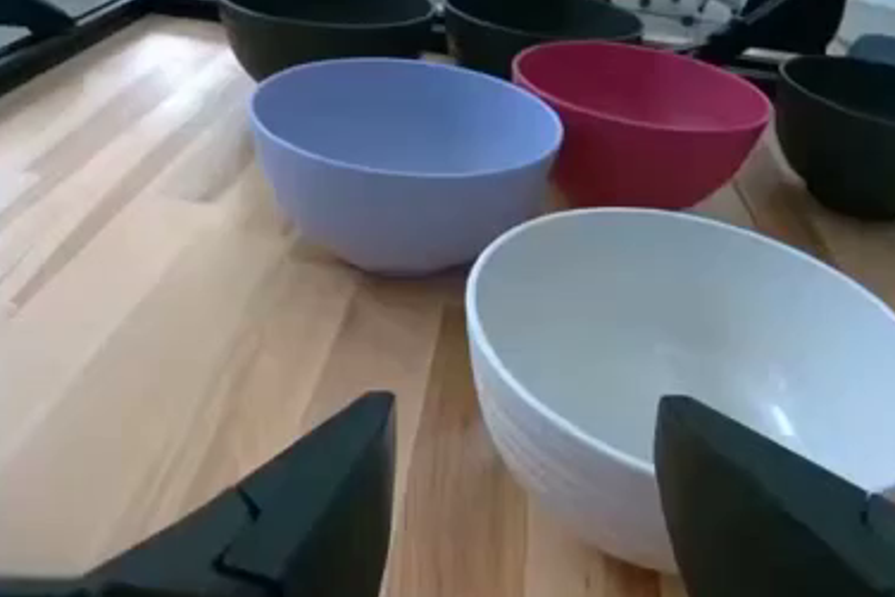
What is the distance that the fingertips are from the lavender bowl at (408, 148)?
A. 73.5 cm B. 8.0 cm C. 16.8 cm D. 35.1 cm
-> D
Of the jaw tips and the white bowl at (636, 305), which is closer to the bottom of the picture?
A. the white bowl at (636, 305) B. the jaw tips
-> B
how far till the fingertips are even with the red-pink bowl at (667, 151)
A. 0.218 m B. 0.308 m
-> B
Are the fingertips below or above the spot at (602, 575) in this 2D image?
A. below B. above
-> B
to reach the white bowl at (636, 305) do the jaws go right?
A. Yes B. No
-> A
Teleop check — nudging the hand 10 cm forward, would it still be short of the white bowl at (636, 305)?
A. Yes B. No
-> A
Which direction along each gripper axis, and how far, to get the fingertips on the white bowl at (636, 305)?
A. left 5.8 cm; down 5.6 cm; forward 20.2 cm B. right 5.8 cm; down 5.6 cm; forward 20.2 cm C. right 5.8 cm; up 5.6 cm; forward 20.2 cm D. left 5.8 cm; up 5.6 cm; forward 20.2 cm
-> B
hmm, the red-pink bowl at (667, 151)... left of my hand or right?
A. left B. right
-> B
